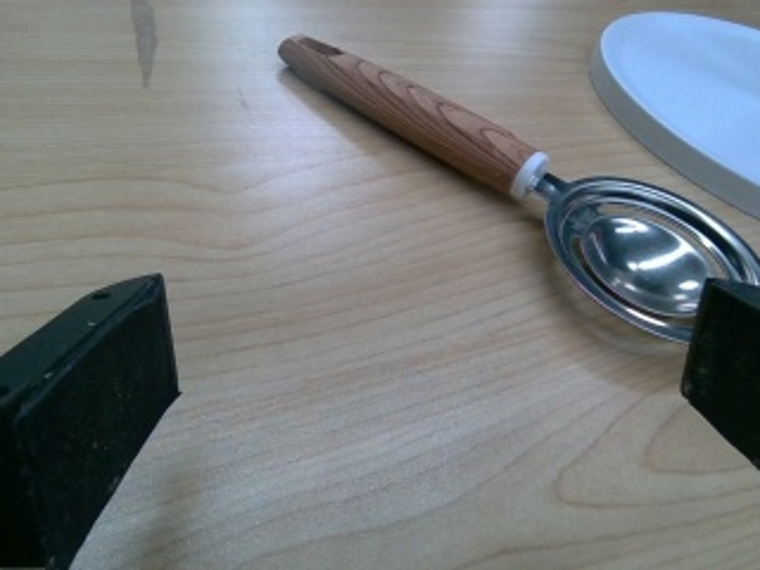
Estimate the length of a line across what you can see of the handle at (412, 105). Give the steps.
Real size ≈ 1.9 cm
Edges: (397, 134), (422, 87)
Size in the image = √((422 - 397)² + (134 - 87)²) = 53 px
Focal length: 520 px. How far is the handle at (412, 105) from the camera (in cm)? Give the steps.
Distance = focal length · real size / size in the image = 520 · 1.9 / 53 = 18.6 cm
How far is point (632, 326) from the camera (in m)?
0.157
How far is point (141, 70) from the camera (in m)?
0.202
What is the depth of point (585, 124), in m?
0.235
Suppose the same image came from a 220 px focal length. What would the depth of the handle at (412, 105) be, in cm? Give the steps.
Distance = focal length · real size / size in the image = 220 · 1.9 / 53 = 7.9 cm
